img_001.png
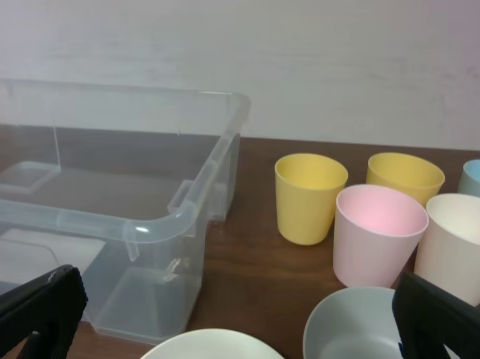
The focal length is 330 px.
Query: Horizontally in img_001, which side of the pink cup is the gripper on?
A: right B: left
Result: B
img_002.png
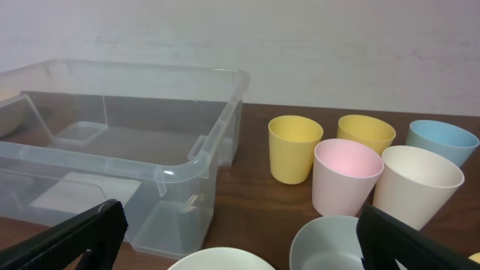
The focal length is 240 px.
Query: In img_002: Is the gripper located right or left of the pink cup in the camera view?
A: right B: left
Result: B
